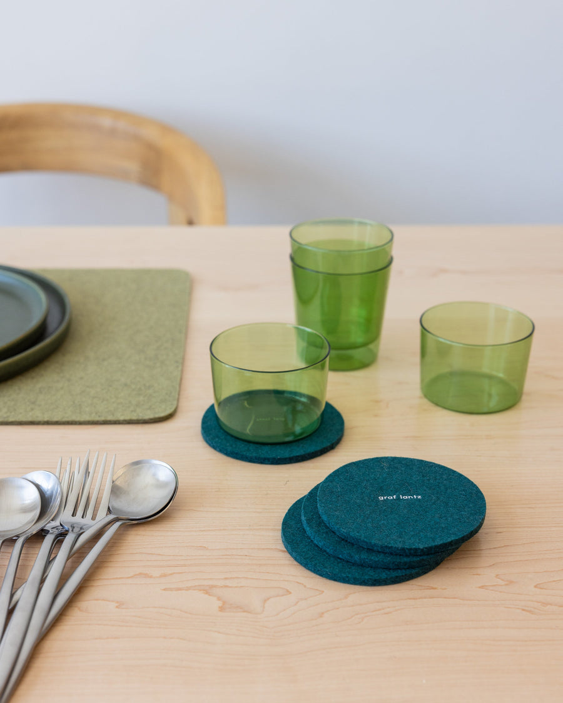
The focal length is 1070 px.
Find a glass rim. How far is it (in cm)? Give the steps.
Location: (476, 303)
Endpoints: (418, 320), (534, 327)
Apparent size = √((534 - 418)² + (327 - 320)²) = 116 px
Real size ≈ 8.4 cm
Distance from the camera = focal length × real size / apparent size = 1070 × 8.4 / 116 = 77.5 cm
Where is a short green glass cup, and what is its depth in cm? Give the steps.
Location: (269, 380)
Endpoints: (269, 322), (269, 443)
Apparent size = 443 - 322 = 121 px
Real size ≈ 8.2 cm
Distance from the camera = focal length × real size / apparent size = 1070 × 8.2 / 121 = 72.5 cm
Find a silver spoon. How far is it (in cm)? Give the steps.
Location: (125, 508)
Endpoints: (40, 636), (163, 462)
Apparent size = √((163 - 40)² + (636 - 462)²) = 213 px
Real size ≈ 13.3 cm
Distance from the camera = focal length × real size / apparent size = 1070 × 13.3 / 213 = 66.8 cm
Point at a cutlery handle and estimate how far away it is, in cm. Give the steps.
Location: (77, 577)
Endpoints: (39, 638), (121, 520)
Apparent size = √((121 - 39)² + (638 - 520)²) = 144 px
Real size ≈ 8.1 cm
Distance from the camera = focal length × real size / apparent size = 1070 × 8.1 / 144 = 60.2 cm
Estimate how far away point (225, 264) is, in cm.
103.3
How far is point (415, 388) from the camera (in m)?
0.802
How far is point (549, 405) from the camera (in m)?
0.776
